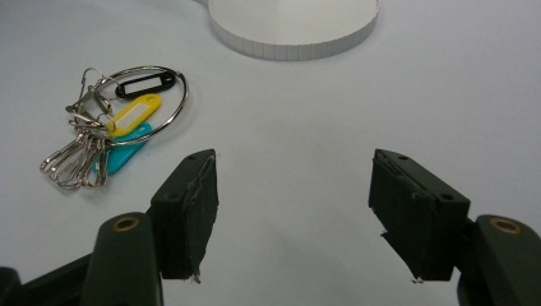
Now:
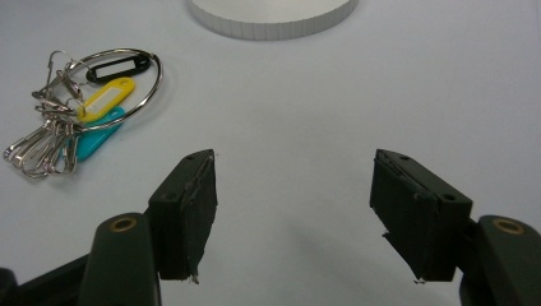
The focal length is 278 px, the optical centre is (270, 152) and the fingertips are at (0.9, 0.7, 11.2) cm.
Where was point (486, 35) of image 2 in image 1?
[503, 56]
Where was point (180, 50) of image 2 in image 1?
[204, 68]
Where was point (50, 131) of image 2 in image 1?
[82, 145]
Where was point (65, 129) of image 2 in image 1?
[97, 143]
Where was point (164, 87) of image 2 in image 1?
[189, 105]
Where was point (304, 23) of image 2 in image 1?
[323, 45]
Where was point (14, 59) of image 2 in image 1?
[50, 74]
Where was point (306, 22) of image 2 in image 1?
[326, 44]
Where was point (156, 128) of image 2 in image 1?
[181, 144]
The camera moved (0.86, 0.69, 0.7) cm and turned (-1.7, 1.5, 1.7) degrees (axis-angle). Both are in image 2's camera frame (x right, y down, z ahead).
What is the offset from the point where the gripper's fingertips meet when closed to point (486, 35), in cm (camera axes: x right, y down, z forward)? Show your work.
In image 1: (503, 56)
Lens distortion: small
With the camera's turn undone = (503, 56) rotated by (1.7, -1.5, -1.7) degrees = (490, 42)
Shift in y = 42 − 35 = 7 px, too small to triangulate
Depth ≈ 22.7 cm
Right of the camera ≈ 17.9 cm
Down from the camera ≈ -9.7 cm
Offset = (right, down, depth) − fingertips = (17.9, -9.7, 22.7) − (0.9, 0.7, 11.2) = (17.0, -10.4, 11.5) cm
Between the fingers? no
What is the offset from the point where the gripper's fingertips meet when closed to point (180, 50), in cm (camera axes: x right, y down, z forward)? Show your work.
In image 1: (204, 68)
Lens distortion: small
With the camera's turn undone = (204, 68) rotated by (1.7, -1.5, -1.7) degrees = (193, 60)
Shift in x = 193 − 180 = 13 px
Pixels from centre = 193 − 270 = -77 px
Depth = (focal length × move right − pixels from centre × move ahead) / shift = (278 × 0.86 − (-77) × 0.7) / 13 = (239.08 − (-53.9)) / 13 = 292.98 / 13 = 22.5 cm
Right of the camera = (x − centre x) × depth / focal length = (180 − 270) × 22.5 / 278 = -7.3 cm
Down from the camera = (y − centre y) × depth / focal length = (50 − 152) × 22.5 / 278 = -8.3 cm
Offset = (right, down, depth) − fingertips = (-7.3, -8.3, 22.5) − (0.9, 0.7, 11.2) = (-8.2, -9.0, 11.3) cm
Between the fingers? no
